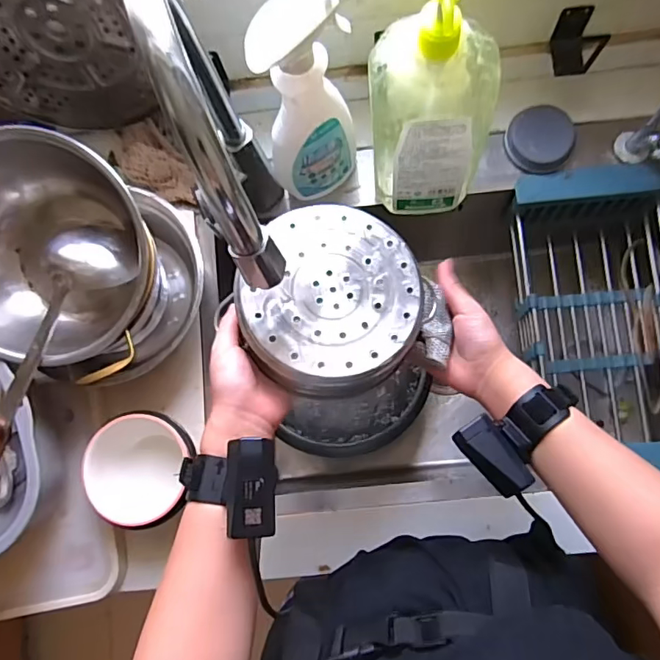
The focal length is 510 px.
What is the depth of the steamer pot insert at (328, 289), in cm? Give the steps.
Edge pixels: (328, 204), (328, 398)
True size ≈ 16.7 cm
Size in pixels = 398 − 204 = 194 px
Distance from the camera = focal length × true size / size in pixels = 510 × 16.7 / 194 = 43.9 cm
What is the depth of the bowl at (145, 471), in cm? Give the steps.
Edge pixels: (138, 412), (138, 530)
True size ≈ 13.0 cm
Size in pixels = 530 − 412 = 118 px
Distance from the camera = focal length × true size / size in pixels = 510 × 13.0 / 118 = 56.2 cm
